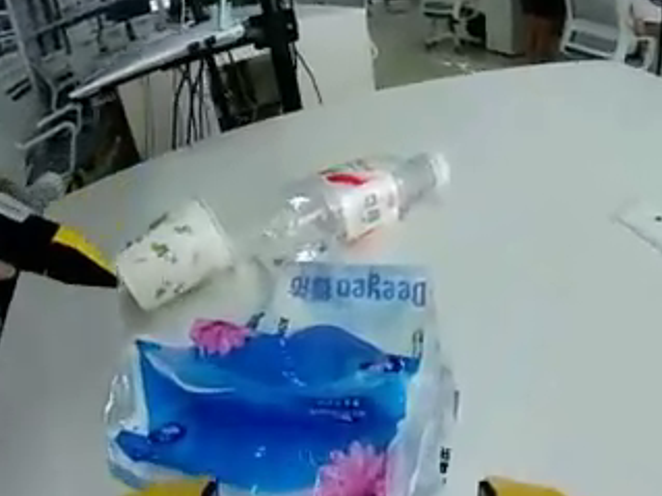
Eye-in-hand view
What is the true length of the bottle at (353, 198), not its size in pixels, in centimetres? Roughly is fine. It's about 19 cm long.
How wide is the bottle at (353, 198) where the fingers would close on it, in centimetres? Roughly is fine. About 6 cm.
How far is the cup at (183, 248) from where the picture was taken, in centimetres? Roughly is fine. Roughly 30 cm.
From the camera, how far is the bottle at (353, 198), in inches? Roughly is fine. The camera is 13 in from the bottle at (353, 198).
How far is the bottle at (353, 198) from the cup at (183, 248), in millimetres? Around 131 mm.
